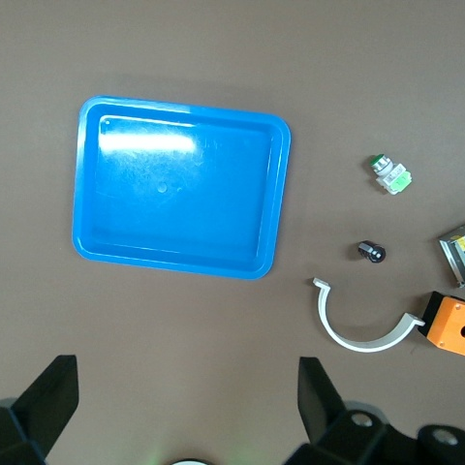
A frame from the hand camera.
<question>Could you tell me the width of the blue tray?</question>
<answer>About 33.4 centimeters.</answer>
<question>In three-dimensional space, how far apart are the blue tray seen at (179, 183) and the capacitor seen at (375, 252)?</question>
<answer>About 33.2 centimeters.</answer>
